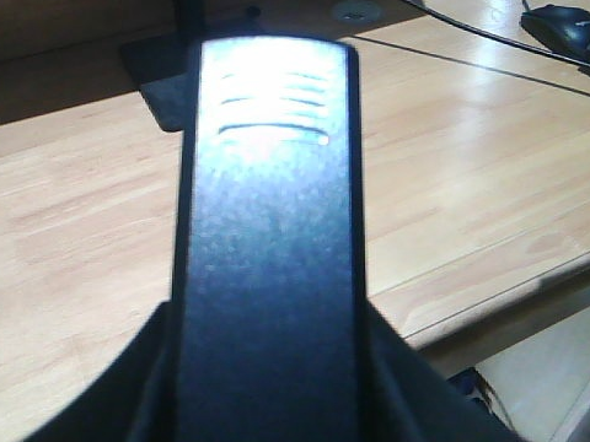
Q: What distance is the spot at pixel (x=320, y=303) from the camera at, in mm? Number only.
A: 97
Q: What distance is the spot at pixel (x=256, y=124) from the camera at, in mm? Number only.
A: 107
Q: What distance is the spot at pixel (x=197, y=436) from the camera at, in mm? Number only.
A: 90
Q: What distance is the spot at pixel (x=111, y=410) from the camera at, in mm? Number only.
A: 82
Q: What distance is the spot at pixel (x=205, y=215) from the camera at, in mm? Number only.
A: 100
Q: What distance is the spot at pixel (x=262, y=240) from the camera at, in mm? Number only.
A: 100
